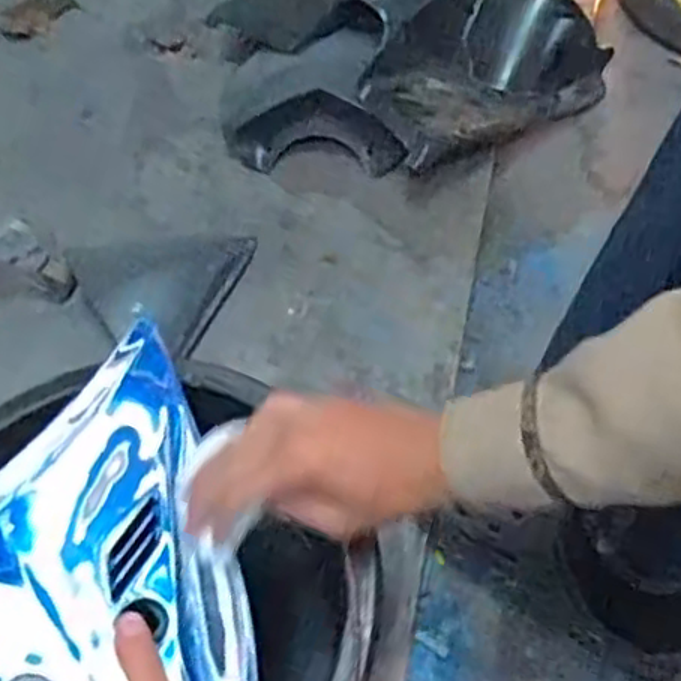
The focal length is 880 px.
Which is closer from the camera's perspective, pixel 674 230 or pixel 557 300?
pixel 674 230

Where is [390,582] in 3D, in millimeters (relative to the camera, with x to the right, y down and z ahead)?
(45, 215, 790)

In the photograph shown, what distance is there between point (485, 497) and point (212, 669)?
183mm

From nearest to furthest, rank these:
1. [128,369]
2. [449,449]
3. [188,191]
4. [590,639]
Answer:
[449,449] → [128,369] → [590,639] → [188,191]

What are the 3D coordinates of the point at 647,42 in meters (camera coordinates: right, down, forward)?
(0.389, -0.377, 1.098)

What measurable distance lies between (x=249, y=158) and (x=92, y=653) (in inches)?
26.68

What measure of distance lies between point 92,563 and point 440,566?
0.380 metres

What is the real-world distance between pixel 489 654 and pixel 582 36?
711 mm

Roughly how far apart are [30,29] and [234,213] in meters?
0.504

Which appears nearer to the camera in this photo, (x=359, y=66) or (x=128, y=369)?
(x=128, y=369)

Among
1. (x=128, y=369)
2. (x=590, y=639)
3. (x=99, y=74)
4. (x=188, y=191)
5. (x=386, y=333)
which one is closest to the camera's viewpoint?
(x=128, y=369)

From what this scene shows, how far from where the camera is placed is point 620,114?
1081 mm

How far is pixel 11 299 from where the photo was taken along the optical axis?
0.983 m

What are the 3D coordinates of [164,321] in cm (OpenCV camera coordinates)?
(-18.3, -2.0, 92.0)

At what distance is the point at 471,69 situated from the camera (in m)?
1.036

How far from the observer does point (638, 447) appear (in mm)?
430

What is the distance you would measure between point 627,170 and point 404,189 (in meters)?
0.283

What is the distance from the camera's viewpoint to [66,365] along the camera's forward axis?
916mm

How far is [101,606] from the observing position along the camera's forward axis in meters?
0.510

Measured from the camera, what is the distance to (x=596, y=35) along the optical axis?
1.076m

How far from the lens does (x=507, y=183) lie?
101.3 cm

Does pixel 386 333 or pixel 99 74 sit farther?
pixel 99 74

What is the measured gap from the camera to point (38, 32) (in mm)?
1248
